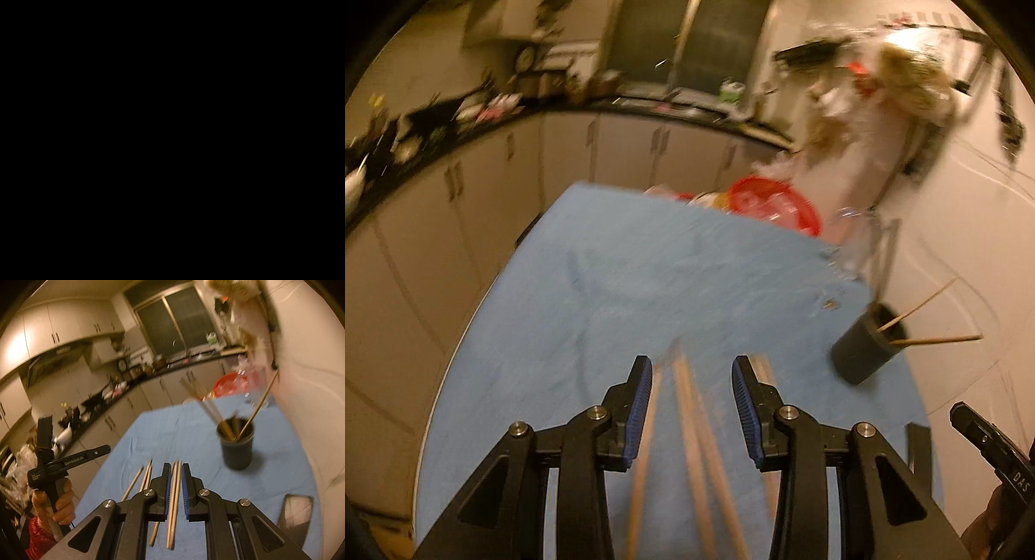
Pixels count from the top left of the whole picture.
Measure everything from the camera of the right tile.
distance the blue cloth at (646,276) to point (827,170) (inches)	37.5
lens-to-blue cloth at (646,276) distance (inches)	14.1
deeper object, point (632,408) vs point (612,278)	point (612,278)
